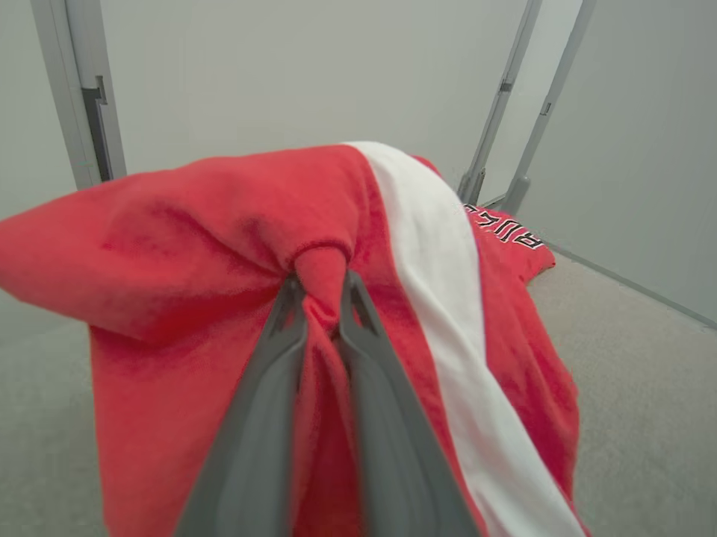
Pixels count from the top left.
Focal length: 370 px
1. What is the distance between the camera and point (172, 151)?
0.501 m
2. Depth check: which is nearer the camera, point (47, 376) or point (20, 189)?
Point (47, 376)
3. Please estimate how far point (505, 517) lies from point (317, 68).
0.641 m
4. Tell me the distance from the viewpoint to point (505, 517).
0.112 m
